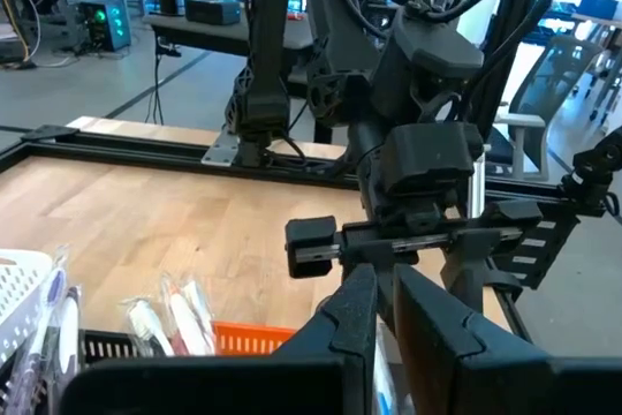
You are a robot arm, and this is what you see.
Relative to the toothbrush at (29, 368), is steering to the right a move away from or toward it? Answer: away from
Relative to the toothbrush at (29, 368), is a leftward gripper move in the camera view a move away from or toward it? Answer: toward
